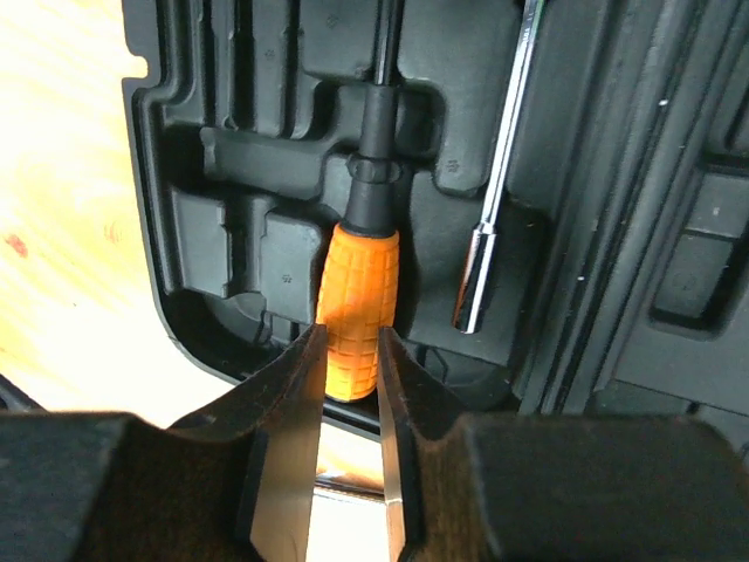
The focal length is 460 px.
[request] With the gripper heading straight on, would it pass within 10 millimeters of the orange-handled screwdriver at 359,274? Answer in JSON.
[reply] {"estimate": false}
[request] Moving the orange-handled screwdriver at 359,274 horizontally to reach the thin screwdriver at 472,293: right or left? Answer in JSON.
[reply] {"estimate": "right"}
